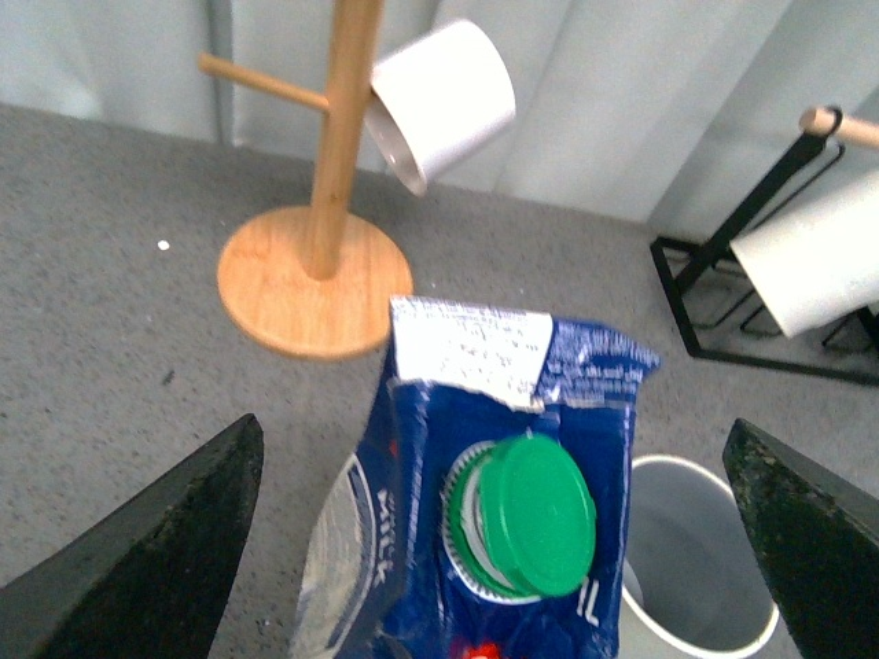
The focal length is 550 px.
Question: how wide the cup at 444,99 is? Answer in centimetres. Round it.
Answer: approx. 8 cm

